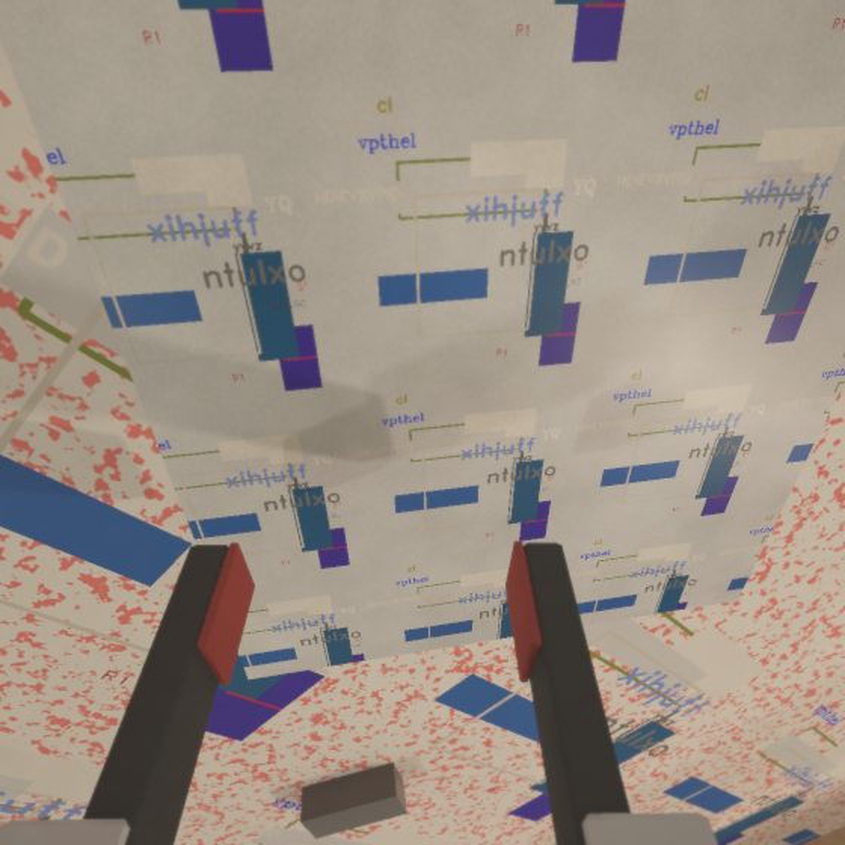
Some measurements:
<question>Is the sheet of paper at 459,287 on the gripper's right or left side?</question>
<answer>right</answer>
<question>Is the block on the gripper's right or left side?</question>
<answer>left</answer>
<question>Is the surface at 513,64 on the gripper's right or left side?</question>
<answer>right</answer>
